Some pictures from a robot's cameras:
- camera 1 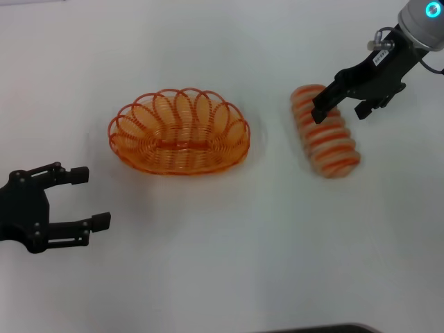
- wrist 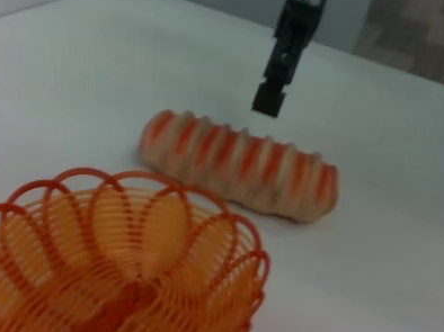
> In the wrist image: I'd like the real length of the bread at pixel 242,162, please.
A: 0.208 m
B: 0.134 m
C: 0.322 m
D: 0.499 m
B
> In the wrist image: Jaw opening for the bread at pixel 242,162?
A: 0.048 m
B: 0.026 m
A
